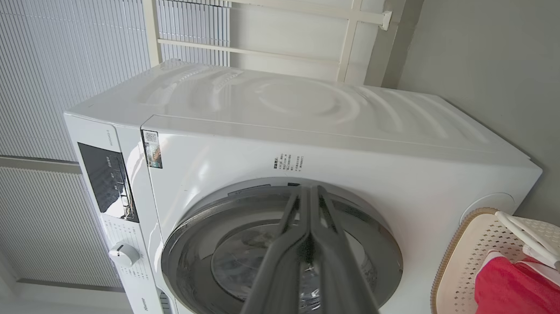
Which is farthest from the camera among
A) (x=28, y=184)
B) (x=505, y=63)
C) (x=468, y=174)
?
(x=28, y=184)

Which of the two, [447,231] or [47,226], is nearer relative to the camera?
[447,231]

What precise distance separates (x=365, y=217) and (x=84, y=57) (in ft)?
5.55

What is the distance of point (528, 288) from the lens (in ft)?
1.24

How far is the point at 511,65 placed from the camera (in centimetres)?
57.1

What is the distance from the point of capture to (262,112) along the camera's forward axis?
1.734 feet

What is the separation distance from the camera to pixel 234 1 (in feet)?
3.93

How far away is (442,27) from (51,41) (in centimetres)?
183.0

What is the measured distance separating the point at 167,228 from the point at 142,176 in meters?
0.12

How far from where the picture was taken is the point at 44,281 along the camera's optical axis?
2.35m

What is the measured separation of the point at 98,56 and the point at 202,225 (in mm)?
1447

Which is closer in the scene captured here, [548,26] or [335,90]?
[548,26]

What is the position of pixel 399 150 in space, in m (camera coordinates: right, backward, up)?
(0.203, -0.443, 0.012)

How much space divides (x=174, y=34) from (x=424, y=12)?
1.14 meters

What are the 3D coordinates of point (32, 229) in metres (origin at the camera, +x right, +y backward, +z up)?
(-1.868, -2.052, -0.545)

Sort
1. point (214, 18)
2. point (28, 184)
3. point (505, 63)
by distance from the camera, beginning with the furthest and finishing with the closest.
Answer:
point (28, 184), point (214, 18), point (505, 63)

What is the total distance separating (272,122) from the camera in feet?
1.60

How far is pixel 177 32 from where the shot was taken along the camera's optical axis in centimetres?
138.1

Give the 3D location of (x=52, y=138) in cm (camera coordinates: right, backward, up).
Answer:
(-140.4, -172.1, 11.0)

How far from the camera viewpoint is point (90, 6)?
4.492ft

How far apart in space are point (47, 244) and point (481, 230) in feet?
9.23

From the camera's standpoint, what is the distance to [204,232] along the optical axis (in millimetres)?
495
